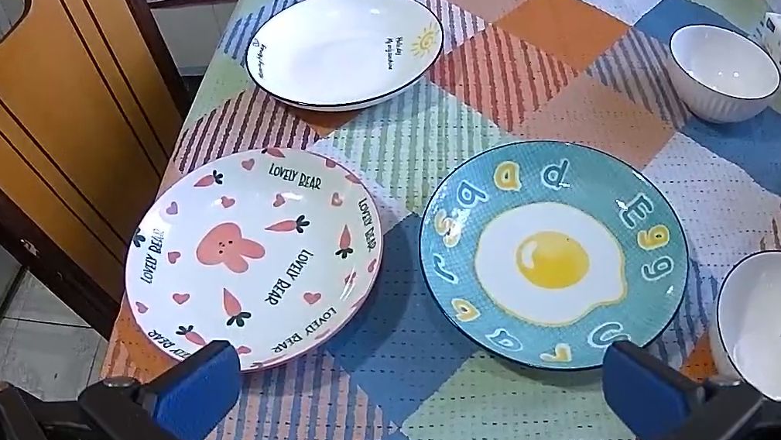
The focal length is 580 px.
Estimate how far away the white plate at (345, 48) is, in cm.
59.8
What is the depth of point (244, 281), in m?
0.42
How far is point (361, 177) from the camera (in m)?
0.50
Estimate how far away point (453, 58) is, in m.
0.59
